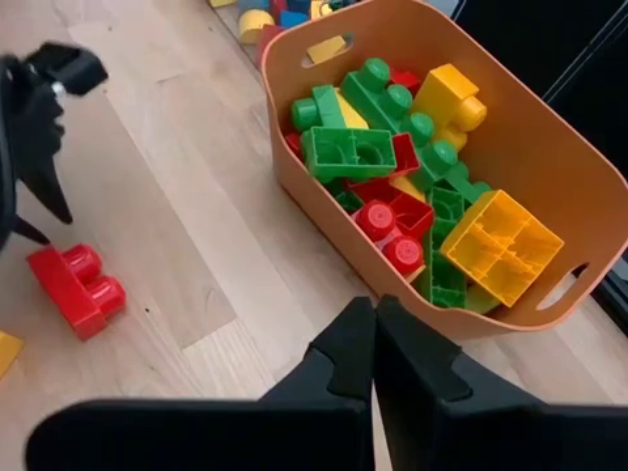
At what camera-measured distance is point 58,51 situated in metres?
0.27

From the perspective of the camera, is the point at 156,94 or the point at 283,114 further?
the point at 156,94

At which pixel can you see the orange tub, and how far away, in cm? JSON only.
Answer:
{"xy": [594, 208], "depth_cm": 32.0}

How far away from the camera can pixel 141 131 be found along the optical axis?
1.303 feet

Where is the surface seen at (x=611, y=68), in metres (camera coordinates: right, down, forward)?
(0.843, -0.472, 1.147)

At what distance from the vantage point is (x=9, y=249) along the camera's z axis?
32.9cm

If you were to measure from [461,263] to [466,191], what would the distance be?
93mm

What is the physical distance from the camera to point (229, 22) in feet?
1.56

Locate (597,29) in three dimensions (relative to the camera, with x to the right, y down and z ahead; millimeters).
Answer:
(789, -574, 1130)

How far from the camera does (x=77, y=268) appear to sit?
0.31 meters

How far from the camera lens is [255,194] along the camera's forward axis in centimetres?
38.8

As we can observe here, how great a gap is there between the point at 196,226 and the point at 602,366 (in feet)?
1.25

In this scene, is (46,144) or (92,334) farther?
(92,334)

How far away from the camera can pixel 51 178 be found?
29.1 cm

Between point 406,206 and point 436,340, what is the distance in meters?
0.28

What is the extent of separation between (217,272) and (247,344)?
64 millimetres

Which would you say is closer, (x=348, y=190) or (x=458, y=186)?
(x=348, y=190)

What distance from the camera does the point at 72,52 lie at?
0.27 m
